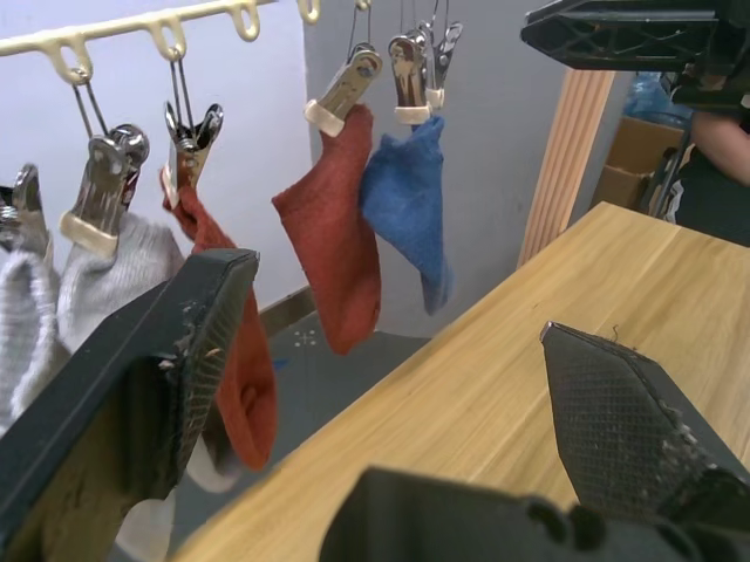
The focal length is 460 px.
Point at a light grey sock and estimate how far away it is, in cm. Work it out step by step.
Pixel: (97, 286)
Edges: (58, 310), (166, 228)
Size in pixels = sqrt((166 - 58)^2 + (310 - 228)^2) = 136 px
True size: about 5.6 cm
Depth = focal length * true size / size in pixels = 460 * 5.6 / 136 = 18.9 cm
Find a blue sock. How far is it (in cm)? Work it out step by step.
Pixel: (402, 182)
Edges: (367, 219), (441, 214)
Size in pixels = sqrt((441 - 367)^2 + (219 - 214)^2) = 74 px
True size: about 4.8 cm
Depth = focal length * true size / size in pixels = 460 * 4.8 / 74 = 29.8 cm
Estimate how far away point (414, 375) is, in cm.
37.4
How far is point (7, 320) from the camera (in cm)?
16.3
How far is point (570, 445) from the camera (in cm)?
9.1
